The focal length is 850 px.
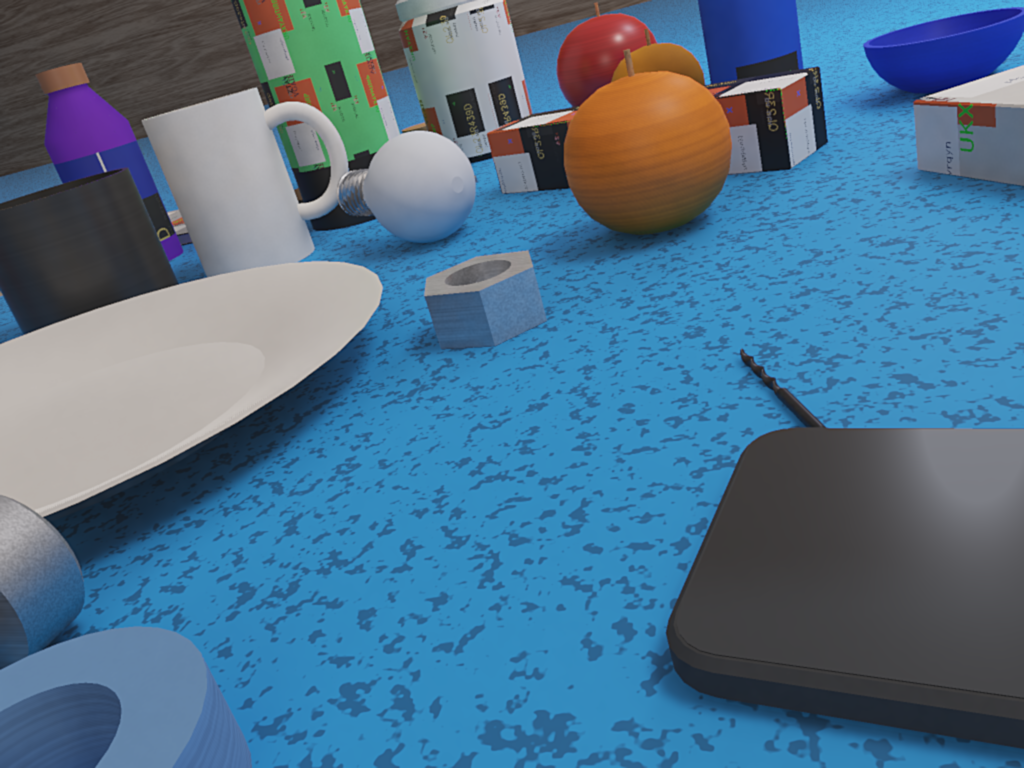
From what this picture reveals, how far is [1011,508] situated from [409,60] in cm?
59.8

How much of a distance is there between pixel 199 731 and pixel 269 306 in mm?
267

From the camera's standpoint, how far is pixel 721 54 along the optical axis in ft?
1.600

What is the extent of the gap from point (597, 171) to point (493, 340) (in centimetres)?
9.1

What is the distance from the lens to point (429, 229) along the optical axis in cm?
43.1

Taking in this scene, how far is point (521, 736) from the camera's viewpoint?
13.2 cm

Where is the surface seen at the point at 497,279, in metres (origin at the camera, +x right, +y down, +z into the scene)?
(-0.005, -0.035, 0.286)

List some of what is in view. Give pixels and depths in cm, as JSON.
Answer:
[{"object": "mug", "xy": [241, 179], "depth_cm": 46.8}, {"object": "bulb", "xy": [413, 187], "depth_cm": 41.7}]

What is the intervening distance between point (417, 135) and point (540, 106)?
50.2 cm

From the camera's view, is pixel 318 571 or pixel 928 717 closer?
pixel 928 717

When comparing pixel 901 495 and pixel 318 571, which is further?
pixel 318 571

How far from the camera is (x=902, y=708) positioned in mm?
112

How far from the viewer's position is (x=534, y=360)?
26.8 cm

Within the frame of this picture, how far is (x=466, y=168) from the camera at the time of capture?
1.416 ft

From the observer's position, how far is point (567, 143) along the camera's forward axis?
0.347 meters

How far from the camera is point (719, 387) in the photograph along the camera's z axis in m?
0.219

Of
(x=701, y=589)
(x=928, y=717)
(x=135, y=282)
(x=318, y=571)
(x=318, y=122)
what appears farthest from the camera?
(x=318, y=122)

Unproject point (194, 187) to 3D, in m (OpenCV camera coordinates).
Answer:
(-0.174, -0.108, 0.466)
